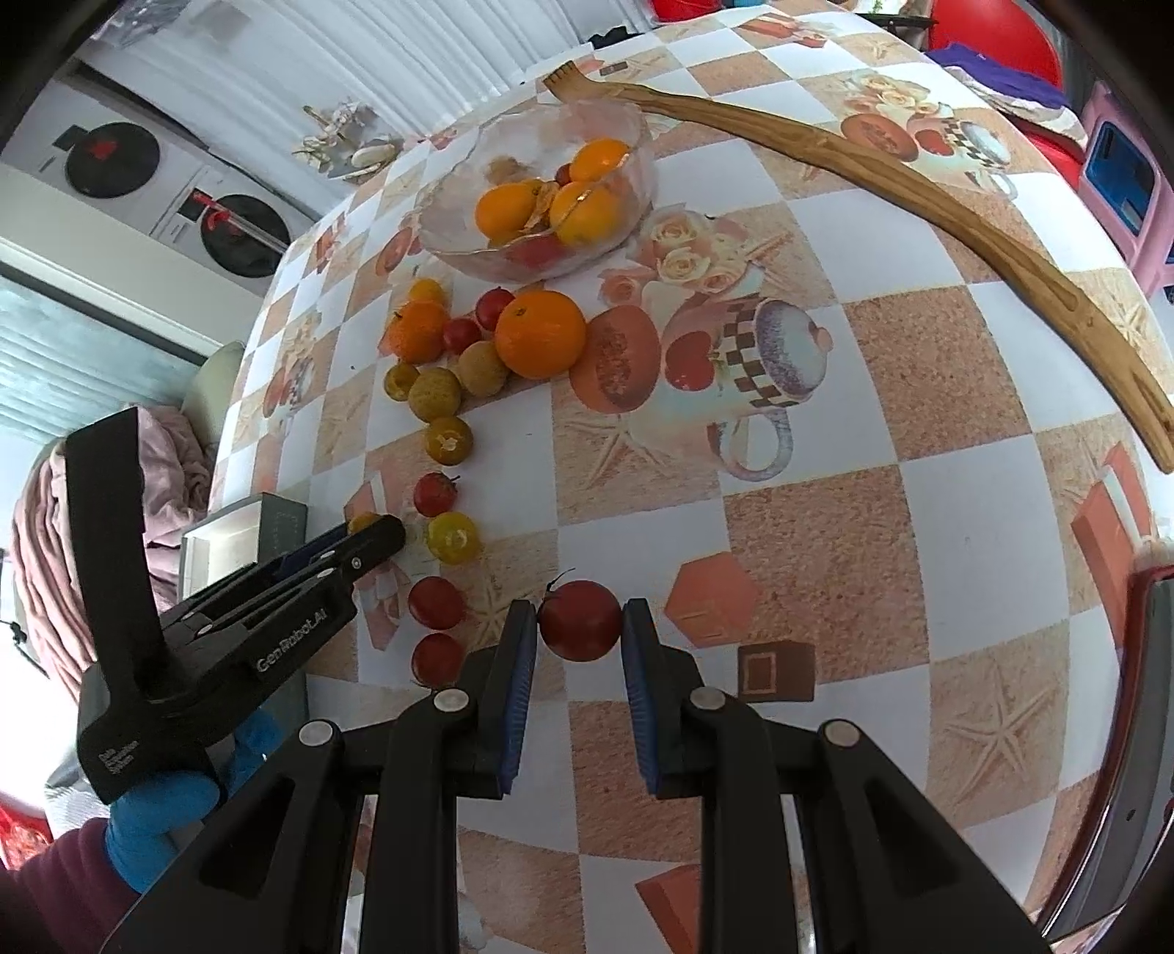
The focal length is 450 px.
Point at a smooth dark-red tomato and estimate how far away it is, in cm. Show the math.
Position in the image: (580, 621)
Endpoints: (580, 580), (580, 662)
Size in pixels = 662 − 580 = 82 px
Actual size ≈ 2.3 cm
Depth = focal length × actual size ÷ size in pixels = 450 × 2.3 ÷ 82 = 12.6 cm
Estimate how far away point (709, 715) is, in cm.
6.8
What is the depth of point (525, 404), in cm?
19.8
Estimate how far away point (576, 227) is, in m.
0.161
